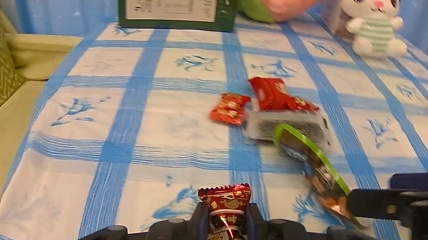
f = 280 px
shallower of the green-edged pouch at column 314, row 163 and the grey packet at column 265, row 126: the green-edged pouch
width of the small red packet at column 230, row 108 in scene: 3.1 cm
deeper of the small red packet at column 230, row 108 and the dark red candy at column 227, row 226: the small red packet
the larger red wrapper at column 273, row 93 camera depth: 29.7 cm
